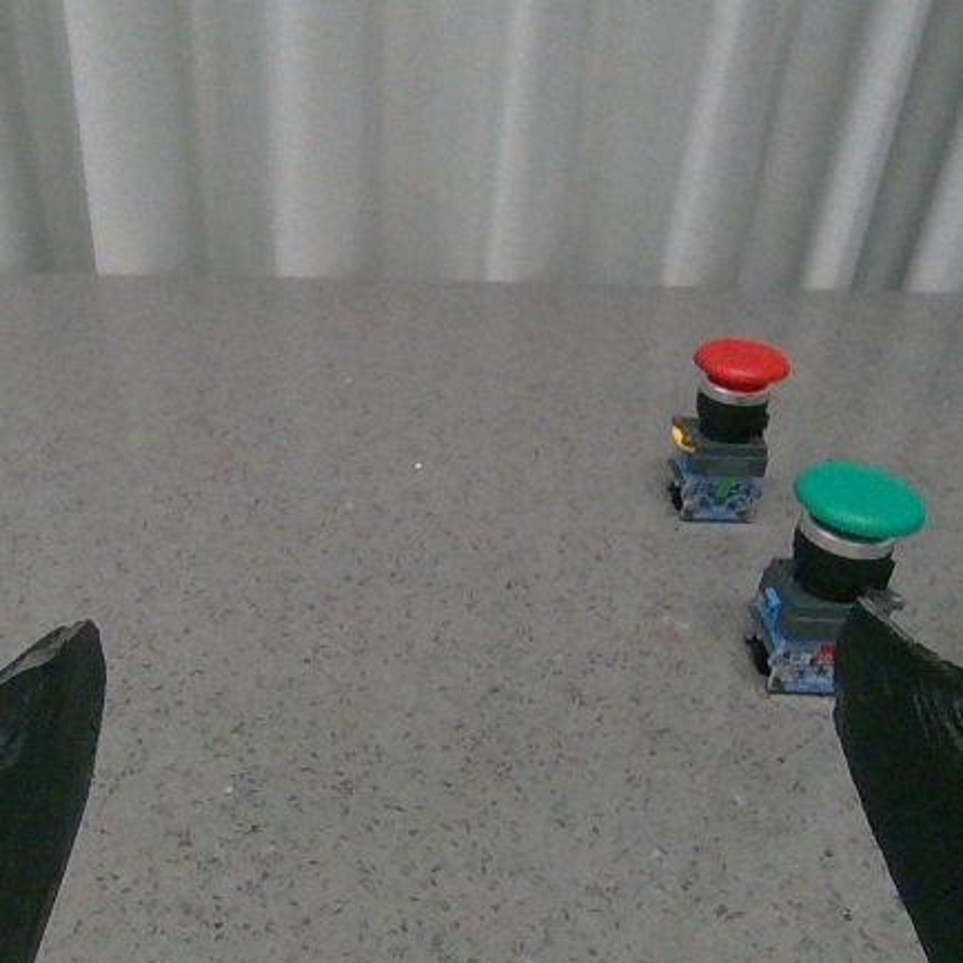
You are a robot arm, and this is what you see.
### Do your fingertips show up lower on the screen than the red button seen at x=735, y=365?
Yes.

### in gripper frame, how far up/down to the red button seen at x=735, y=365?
You'd move 8.1cm down.

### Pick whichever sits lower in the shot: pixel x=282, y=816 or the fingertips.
In the shot, pixel x=282, y=816 appears lower than the fingertips.

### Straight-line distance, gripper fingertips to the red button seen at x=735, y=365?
30.0cm away.

